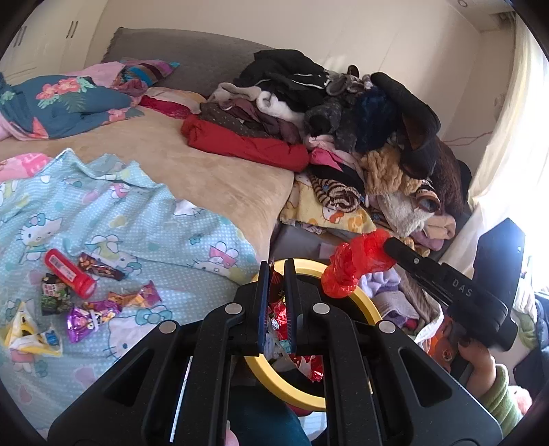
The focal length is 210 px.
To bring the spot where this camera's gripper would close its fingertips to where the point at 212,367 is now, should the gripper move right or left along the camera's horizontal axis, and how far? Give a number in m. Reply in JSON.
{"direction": "left", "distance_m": 0.018}

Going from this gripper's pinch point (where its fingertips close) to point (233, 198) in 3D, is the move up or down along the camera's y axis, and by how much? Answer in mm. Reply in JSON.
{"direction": "up", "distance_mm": 87}

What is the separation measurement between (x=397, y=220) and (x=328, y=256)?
1.102 feet

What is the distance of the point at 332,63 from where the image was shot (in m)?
1.242

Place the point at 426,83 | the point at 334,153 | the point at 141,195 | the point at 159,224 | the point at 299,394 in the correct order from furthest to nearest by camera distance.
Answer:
the point at 426,83 > the point at 334,153 > the point at 141,195 > the point at 159,224 > the point at 299,394

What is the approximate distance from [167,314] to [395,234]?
0.963 meters

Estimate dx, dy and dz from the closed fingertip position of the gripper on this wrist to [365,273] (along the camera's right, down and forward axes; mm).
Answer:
(96, 23, 72)

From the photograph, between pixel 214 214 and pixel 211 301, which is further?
pixel 214 214

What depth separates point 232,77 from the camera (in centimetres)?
117.7

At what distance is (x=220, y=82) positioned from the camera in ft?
3.904

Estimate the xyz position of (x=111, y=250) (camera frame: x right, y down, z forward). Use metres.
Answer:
(-0.257, 0.050, 0.258)

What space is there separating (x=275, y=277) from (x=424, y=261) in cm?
14.0

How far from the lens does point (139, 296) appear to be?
21.0 centimetres

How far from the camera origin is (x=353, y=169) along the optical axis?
852mm

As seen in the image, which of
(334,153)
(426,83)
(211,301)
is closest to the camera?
(211,301)

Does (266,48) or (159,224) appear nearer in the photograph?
(159,224)

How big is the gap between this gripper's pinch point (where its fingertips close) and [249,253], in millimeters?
257

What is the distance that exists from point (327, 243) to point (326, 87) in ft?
2.400

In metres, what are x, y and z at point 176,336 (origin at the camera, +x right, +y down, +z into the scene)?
(-0.035, 0.042, 0.061)

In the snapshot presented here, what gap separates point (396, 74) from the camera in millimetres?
1174

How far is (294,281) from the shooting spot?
9.9 centimetres

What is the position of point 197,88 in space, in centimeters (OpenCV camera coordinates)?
(-53.4, -90.8, 120.7)

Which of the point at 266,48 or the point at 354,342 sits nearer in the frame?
the point at 354,342

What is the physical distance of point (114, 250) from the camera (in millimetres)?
261

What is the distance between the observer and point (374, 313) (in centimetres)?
34.6

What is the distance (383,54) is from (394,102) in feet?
3.143

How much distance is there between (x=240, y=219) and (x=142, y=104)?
1126mm
